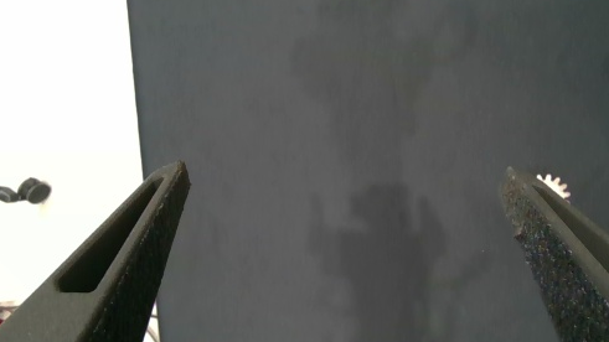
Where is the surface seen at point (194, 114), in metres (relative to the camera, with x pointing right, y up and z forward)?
(-0.120, 0.061, 0.444)

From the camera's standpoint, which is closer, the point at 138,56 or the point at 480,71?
the point at 480,71

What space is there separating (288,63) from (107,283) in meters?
0.37

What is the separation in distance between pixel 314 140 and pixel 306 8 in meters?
0.14

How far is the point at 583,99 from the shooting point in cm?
37.0

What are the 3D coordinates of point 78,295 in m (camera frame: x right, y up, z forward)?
(-0.042, -0.023, 0.074)

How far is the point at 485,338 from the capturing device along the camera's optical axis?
1.267 feet

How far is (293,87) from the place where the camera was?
0.42m

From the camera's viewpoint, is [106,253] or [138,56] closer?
[106,253]

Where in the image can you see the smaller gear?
[553,186]

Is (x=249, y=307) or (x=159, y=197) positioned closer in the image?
(x=159, y=197)

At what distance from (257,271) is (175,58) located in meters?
0.25

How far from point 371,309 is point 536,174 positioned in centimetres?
20.9

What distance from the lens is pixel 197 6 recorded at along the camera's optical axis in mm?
442

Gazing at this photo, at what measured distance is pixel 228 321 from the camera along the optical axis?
43.7 centimetres

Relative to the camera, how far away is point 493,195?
1.264ft

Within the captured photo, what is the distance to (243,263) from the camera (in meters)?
0.43

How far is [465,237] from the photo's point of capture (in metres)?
0.39
